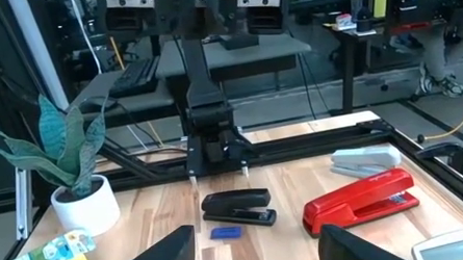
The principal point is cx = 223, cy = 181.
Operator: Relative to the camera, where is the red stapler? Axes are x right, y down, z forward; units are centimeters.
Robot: (20.9, 2.4, 48.5)
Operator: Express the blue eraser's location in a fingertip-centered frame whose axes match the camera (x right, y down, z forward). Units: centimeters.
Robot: (-1.9, 6.2, 41.5)
